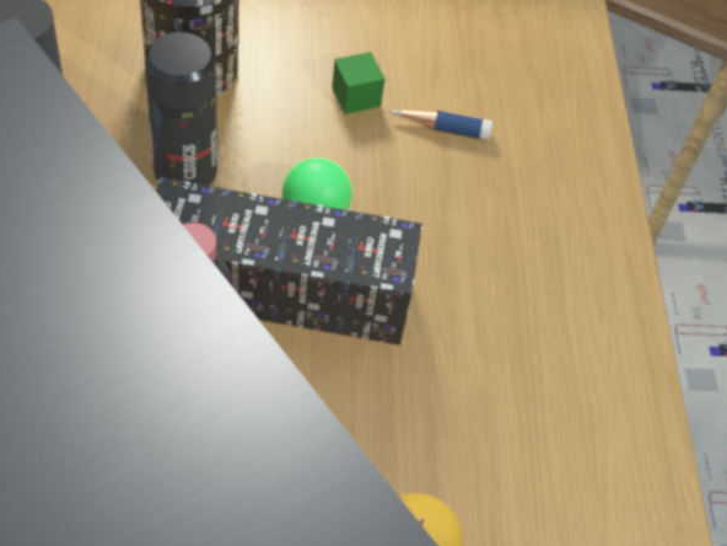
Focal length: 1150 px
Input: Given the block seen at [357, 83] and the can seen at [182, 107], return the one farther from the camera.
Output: block
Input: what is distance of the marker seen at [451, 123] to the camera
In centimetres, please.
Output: 100.3
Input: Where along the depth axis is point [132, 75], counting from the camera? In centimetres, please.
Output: 102.2
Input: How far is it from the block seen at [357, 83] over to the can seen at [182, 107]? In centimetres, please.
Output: 18.9
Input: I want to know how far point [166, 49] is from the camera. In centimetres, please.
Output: 85.5
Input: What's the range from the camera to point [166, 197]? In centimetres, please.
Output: 85.5
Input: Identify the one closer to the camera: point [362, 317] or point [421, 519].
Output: point [421, 519]
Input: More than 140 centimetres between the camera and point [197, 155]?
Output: no
